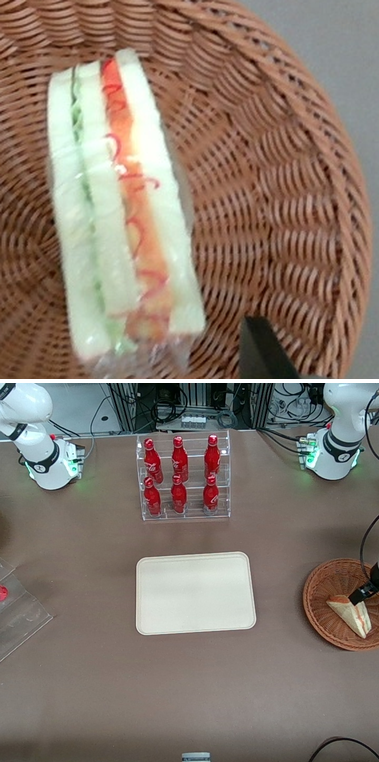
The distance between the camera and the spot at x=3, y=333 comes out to 28.7 cm.
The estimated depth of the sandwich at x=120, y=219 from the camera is 19.5 cm.
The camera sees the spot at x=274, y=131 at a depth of 27.1 cm.
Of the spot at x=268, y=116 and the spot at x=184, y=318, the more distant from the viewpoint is the spot at x=268, y=116.
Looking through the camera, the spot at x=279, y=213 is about 29.3 cm away.
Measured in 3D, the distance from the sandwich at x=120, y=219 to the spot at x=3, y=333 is 14.0 cm.
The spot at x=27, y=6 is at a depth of 23.8 cm.
